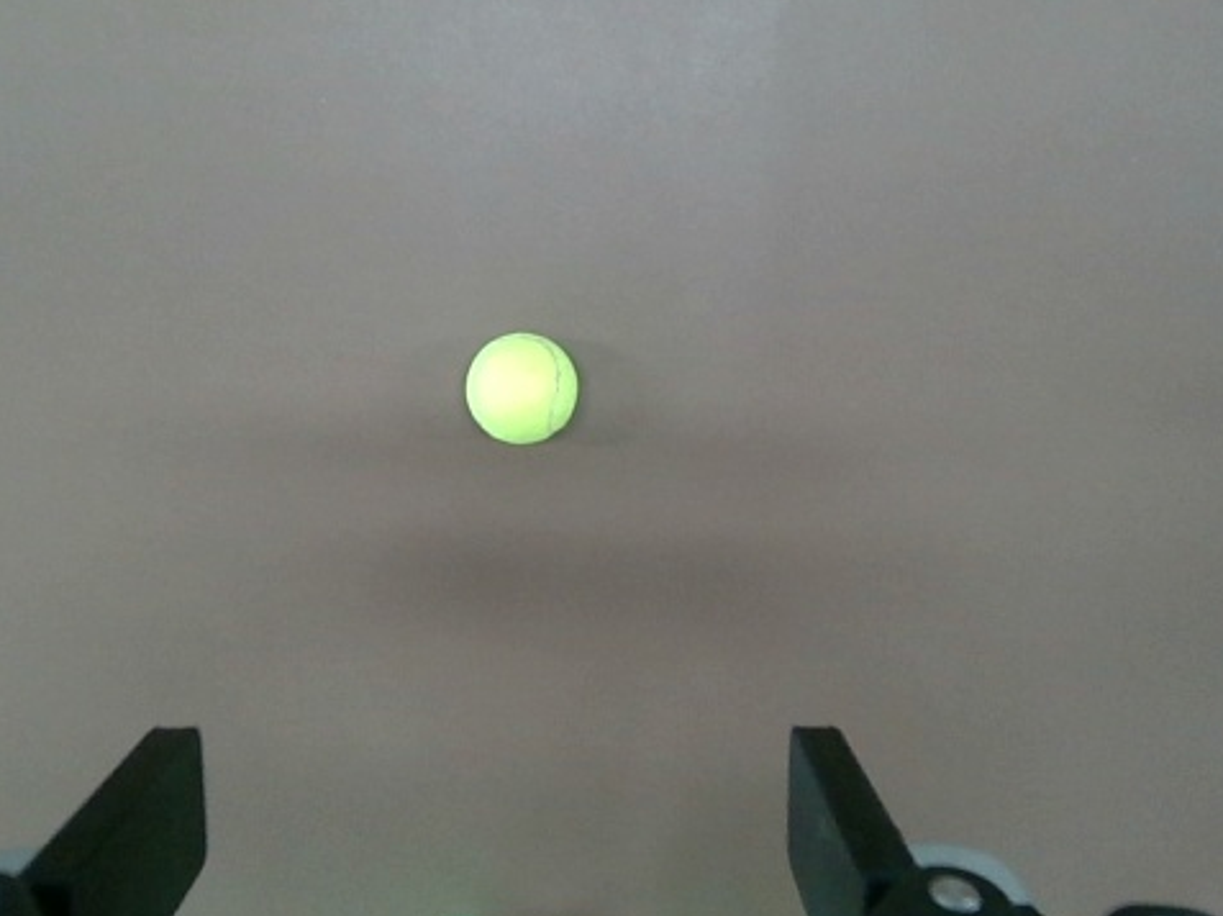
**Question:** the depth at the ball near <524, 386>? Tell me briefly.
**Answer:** 57.0 cm, roughly.

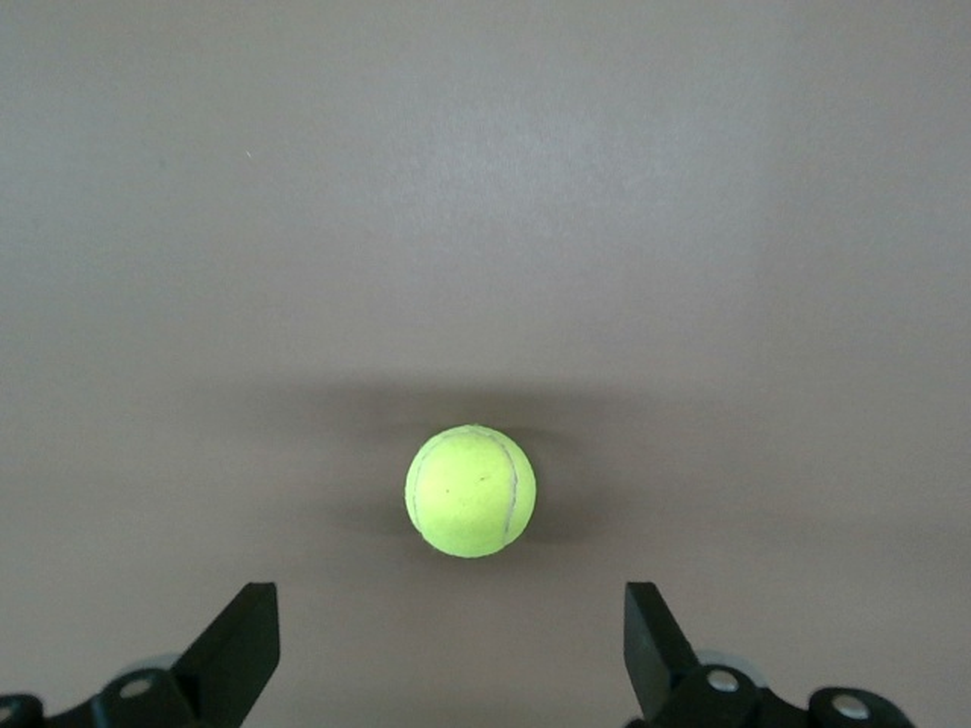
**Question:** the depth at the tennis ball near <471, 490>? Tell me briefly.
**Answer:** 27.5 cm, roughly.

